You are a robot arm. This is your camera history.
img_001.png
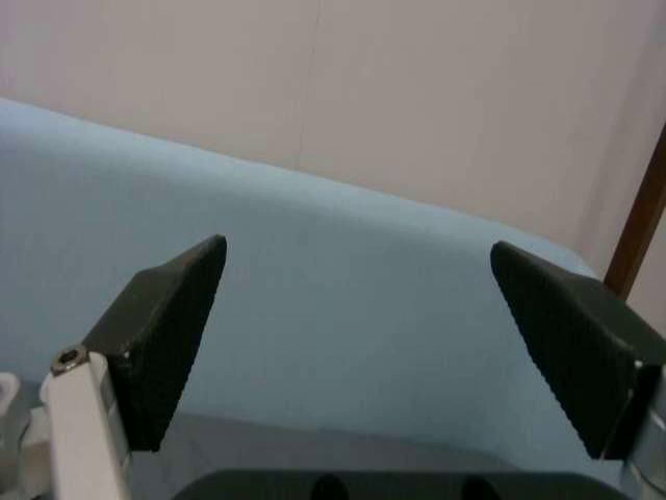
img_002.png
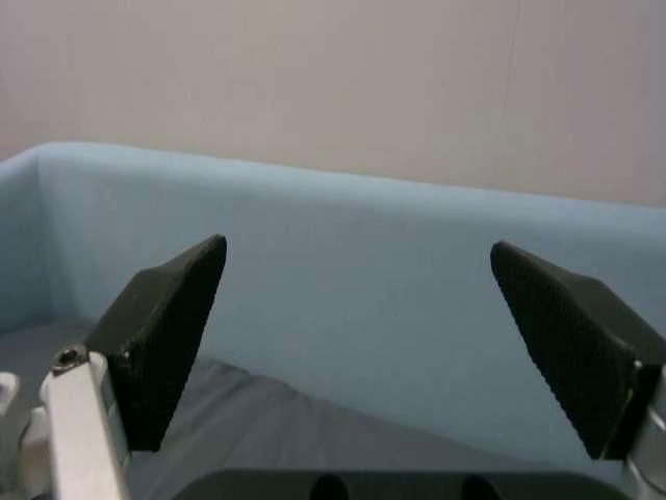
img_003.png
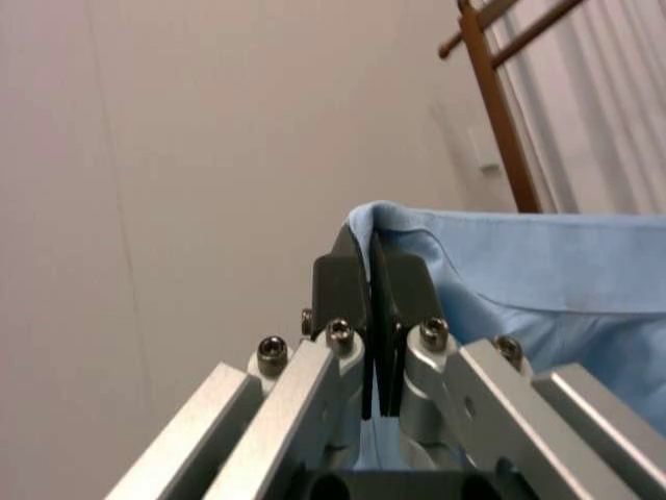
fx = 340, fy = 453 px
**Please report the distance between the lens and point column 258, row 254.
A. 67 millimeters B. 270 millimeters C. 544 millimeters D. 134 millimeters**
C. 544 millimeters

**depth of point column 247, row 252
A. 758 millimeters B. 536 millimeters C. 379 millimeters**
B. 536 millimeters

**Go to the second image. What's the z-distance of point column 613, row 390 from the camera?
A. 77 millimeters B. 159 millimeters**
A. 77 millimeters

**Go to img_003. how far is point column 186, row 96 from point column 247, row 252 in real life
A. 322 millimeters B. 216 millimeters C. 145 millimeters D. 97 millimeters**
B. 216 millimeters

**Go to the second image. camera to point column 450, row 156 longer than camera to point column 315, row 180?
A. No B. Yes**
B. Yes

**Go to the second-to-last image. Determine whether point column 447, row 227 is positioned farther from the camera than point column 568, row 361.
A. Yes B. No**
A. Yes

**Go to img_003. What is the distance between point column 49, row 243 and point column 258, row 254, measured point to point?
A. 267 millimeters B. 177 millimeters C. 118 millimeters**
A. 267 millimeters

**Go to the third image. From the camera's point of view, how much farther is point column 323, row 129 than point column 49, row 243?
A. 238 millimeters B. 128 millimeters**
A. 238 millimeters

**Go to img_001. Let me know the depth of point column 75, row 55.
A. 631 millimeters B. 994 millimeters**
A. 631 millimeters

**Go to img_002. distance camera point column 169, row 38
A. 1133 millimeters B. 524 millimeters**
B. 524 millimeters

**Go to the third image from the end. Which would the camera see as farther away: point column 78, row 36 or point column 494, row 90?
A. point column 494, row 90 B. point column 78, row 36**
A. point column 494, row 90

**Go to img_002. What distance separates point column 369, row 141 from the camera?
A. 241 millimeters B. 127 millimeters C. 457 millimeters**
C. 457 millimeters

